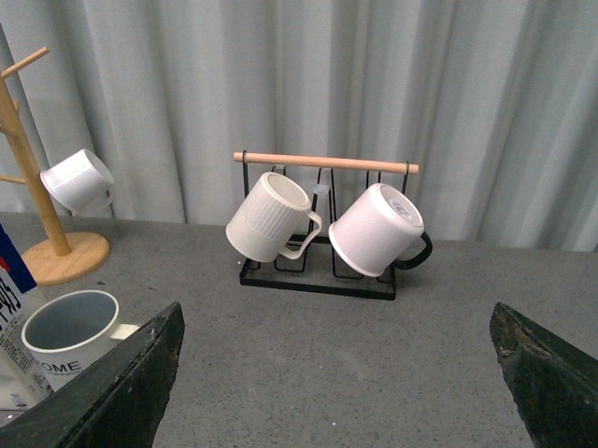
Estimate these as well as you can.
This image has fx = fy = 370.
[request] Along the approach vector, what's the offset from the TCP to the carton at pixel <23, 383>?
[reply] Around 0.153 m.
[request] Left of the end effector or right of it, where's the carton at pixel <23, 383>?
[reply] Left.
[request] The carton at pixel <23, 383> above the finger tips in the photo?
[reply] No.
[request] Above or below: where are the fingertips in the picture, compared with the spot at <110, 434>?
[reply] Above.
